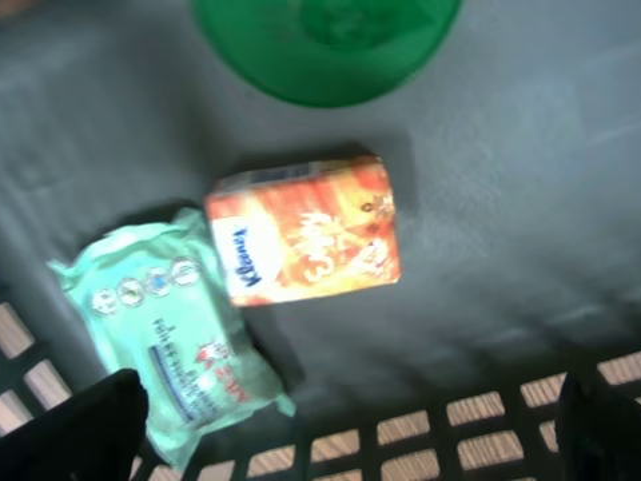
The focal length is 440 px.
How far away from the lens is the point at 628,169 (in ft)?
0.61

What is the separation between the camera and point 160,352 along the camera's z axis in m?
0.20

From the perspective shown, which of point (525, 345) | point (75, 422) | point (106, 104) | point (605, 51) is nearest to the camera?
point (75, 422)

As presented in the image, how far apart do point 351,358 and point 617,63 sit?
18.1cm

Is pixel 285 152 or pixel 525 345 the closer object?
pixel 285 152

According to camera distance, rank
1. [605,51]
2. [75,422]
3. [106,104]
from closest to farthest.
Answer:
[75,422]
[605,51]
[106,104]

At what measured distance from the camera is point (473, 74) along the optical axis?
179 millimetres

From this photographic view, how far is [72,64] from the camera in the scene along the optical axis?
191 millimetres

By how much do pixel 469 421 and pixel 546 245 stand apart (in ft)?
0.30

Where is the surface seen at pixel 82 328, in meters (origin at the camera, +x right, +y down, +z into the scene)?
(-0.129, 0.047, 0.236)

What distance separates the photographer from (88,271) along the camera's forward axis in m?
0.21

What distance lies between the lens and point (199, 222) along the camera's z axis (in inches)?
7.98

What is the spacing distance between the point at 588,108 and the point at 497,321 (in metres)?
0.11

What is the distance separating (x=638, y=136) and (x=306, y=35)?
148mm

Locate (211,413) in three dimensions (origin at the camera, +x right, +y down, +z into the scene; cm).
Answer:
(-5.3, 8.4, 21.0)

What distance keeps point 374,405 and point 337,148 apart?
13.9cm

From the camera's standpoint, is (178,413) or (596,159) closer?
(596,159)

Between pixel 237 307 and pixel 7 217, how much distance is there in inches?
4.86

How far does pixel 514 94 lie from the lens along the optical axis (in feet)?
0.59

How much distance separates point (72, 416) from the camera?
7.3cm

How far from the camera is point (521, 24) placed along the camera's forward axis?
0.17 m

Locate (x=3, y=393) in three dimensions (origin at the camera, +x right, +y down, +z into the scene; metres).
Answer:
(-0.148, 0.071, 0.203)
